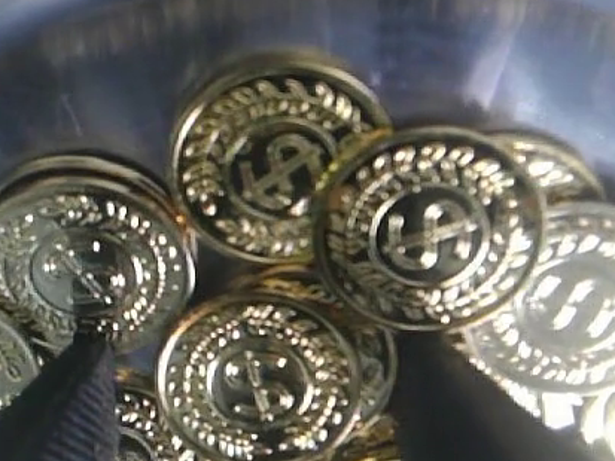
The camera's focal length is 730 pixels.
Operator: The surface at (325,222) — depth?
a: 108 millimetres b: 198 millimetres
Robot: a
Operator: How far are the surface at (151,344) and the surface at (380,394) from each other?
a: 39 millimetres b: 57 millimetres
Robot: a
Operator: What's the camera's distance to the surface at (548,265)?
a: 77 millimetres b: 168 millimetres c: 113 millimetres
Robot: c
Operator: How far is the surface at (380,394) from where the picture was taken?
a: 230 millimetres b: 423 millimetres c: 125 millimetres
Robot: c
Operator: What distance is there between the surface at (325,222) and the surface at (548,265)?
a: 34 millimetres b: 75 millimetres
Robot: a
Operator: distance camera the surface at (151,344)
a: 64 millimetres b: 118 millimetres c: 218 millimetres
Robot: b
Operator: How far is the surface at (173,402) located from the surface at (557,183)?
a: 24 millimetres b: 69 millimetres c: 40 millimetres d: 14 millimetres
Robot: b
